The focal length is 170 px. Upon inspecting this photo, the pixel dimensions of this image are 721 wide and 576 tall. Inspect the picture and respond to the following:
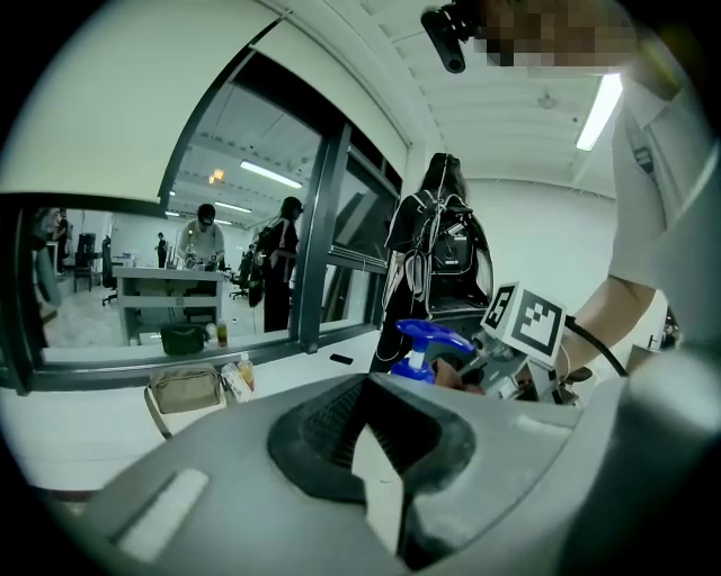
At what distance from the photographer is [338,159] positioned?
978 mm

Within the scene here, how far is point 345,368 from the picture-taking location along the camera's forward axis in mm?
978

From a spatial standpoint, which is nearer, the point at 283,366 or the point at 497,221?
the point at 283,366

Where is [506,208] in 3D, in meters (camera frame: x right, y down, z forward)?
(2.081, -1.147, 1.858)

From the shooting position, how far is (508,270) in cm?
189.9

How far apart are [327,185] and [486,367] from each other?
1204 millimetres

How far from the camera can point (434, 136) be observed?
156.6 cm

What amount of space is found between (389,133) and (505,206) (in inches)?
75.46

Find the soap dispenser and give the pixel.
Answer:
[435,339]

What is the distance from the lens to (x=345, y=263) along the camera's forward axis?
127.7 cm

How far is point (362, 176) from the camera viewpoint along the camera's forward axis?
126.1cm

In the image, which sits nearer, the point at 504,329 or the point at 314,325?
the point at 504,329

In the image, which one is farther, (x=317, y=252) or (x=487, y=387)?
(x=317, y=252)

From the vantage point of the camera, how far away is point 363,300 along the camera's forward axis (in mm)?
1907

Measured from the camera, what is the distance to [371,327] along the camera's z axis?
1789 millimetres

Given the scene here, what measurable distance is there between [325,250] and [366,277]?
34.01 inches

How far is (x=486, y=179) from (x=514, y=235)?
978 millimetres

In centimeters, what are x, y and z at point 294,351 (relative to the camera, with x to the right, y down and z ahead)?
(-44.4, 42.3, 104.5)
